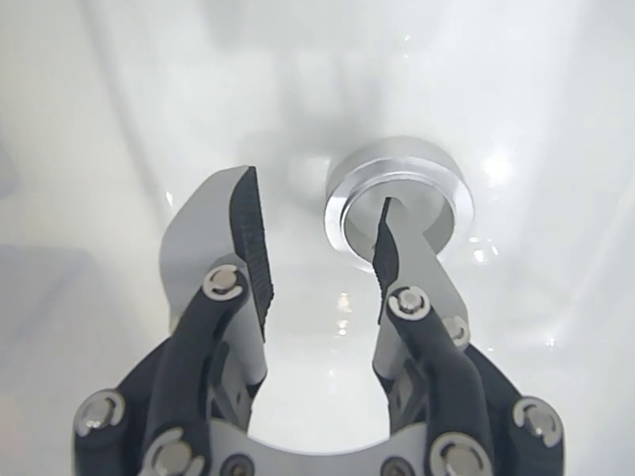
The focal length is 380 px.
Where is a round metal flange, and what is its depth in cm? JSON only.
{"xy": [412, 170], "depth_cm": 12.0}
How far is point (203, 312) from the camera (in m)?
0.082
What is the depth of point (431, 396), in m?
0.069
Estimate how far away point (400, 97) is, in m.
0.115
